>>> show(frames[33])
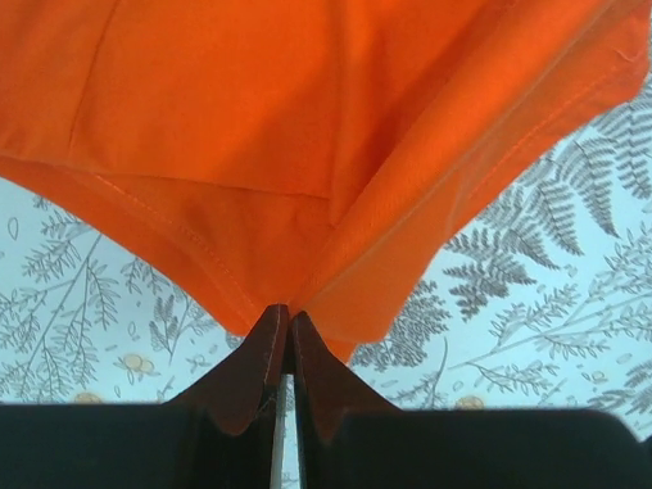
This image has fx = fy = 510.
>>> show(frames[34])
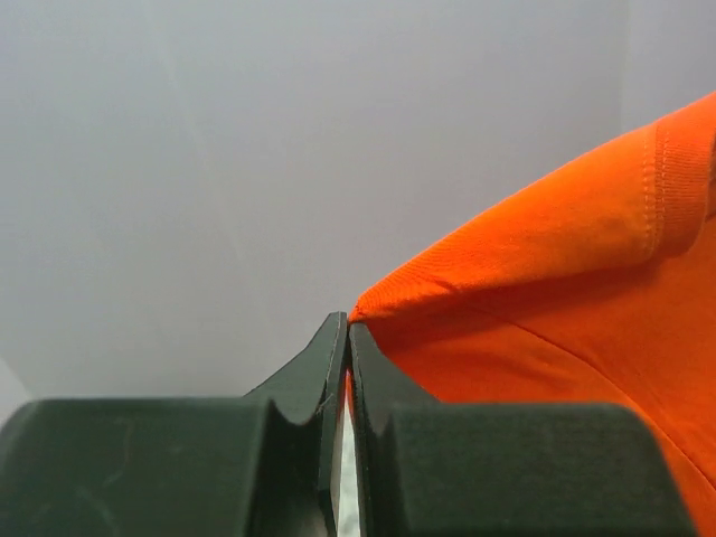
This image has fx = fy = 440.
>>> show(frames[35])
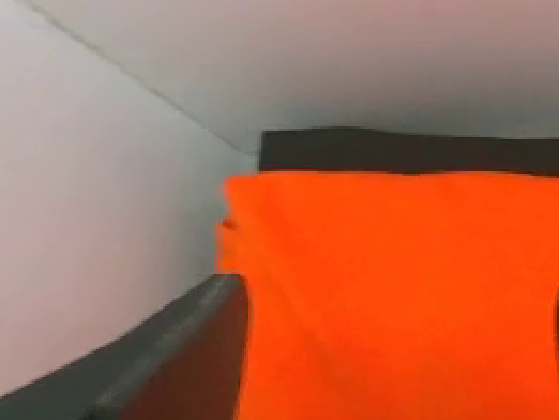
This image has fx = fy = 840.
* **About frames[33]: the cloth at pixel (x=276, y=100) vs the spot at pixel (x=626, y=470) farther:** The cloth at pixel (x=276, y=100).
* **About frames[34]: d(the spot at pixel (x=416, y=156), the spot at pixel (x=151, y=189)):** 43.2 centimetres.
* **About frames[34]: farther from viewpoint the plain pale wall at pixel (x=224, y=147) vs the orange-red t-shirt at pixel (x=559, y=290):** The plain pale wall.
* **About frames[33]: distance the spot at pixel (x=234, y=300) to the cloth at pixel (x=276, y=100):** 9.7 centimetres.
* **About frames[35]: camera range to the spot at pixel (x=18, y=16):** 25.3 centimetres.
